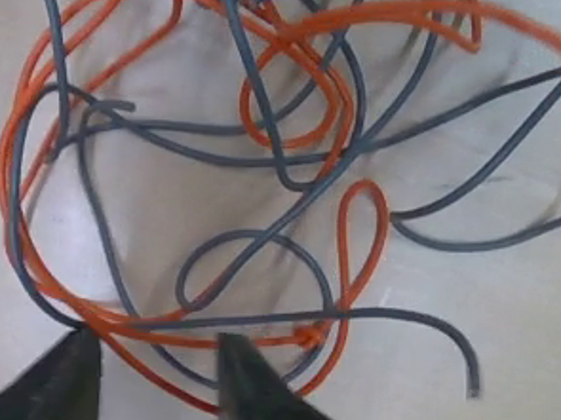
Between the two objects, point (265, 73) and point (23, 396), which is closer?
point (23, 396)

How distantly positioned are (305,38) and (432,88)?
3.0cm

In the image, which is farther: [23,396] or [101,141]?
[101,141]

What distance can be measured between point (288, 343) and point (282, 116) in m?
0.05

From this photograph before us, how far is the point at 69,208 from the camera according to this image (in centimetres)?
16.8

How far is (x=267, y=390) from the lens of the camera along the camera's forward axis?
10.8cm

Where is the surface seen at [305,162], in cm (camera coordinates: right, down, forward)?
(0.5, -1.0, 16.9)

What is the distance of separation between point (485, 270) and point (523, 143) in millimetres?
29

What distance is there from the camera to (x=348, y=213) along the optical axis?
0.17m

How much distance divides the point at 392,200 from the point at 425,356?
3.8 cm

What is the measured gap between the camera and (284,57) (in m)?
0.16

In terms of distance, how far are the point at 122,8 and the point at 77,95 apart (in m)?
0.02

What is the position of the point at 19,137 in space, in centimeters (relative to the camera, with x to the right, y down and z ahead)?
(-5.8, -1.6, 16.1)

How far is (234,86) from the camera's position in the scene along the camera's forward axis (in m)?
0.17

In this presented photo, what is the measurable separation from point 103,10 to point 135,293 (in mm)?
64

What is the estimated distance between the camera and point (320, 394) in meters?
0.18

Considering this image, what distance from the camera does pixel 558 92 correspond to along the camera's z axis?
169 mm

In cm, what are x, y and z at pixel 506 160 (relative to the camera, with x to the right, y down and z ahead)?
(4.9, -1.0, 17.1)

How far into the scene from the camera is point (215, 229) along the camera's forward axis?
0.558 ft

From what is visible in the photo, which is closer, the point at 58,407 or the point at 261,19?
the point at 58,407

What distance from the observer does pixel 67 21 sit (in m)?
0.16
